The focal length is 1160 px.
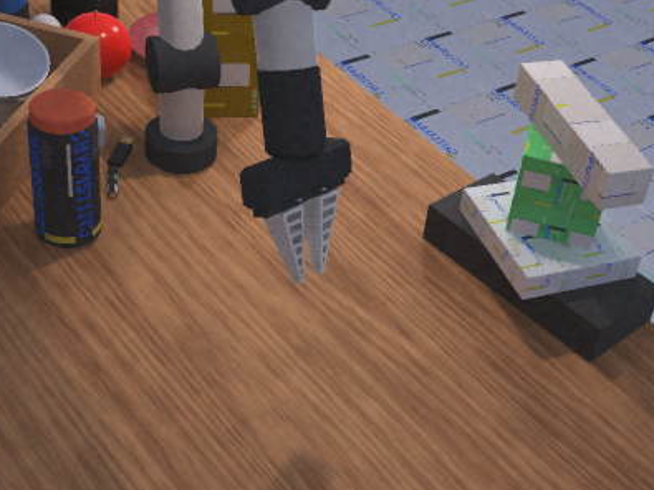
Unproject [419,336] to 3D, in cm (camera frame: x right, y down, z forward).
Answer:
(9.0, 8.9, 112.1)

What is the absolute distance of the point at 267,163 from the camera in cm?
88.3

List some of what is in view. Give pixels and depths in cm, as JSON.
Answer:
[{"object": "box", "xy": [583, 134], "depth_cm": 104.2}]

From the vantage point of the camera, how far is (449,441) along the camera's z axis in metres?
1.022

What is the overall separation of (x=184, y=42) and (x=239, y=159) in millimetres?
165

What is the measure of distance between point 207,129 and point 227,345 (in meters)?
0.301

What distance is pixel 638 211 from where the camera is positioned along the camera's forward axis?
2771mm

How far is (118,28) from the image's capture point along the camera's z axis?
1380 mm

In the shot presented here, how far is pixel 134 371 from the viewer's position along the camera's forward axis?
105.6 cm

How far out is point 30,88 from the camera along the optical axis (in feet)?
4.155

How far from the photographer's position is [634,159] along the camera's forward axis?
1.019 meters

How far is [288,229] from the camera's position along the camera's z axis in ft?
2.943

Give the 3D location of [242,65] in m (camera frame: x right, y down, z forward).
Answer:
(-0.095, -0.205, 1.334)
